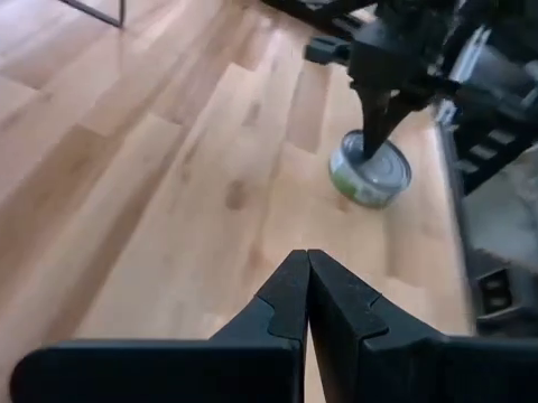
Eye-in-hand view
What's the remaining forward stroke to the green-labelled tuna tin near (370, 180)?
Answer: Approximately 26.2 cm.
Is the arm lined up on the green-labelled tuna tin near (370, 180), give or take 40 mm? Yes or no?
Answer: No.
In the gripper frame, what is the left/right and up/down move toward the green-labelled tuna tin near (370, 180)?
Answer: Right: 8.4 cm, then down: 4.9 cm.
